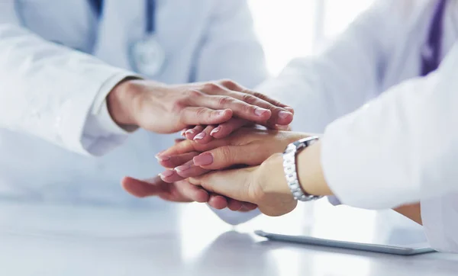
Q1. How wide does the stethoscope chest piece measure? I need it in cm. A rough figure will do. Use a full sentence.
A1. The stethoscope chest piece measures 5 cm across.

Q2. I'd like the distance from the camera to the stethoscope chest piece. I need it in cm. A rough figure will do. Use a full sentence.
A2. The estimated depth of the stethoscope chest piece from the camera is 130 cm.

